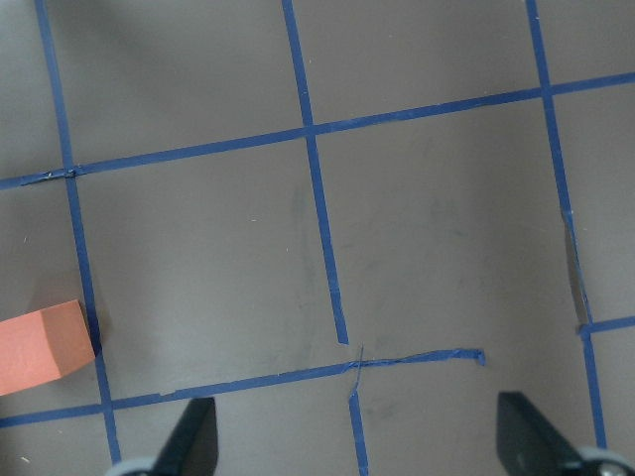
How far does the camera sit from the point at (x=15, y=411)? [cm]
roughly 46.5 centimeters
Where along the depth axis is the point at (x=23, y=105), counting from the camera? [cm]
roughly 45.7 centimeters
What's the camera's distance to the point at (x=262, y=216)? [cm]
roughly 45.7 centimeters
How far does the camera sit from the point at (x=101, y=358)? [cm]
roughly 46.3 centimeters
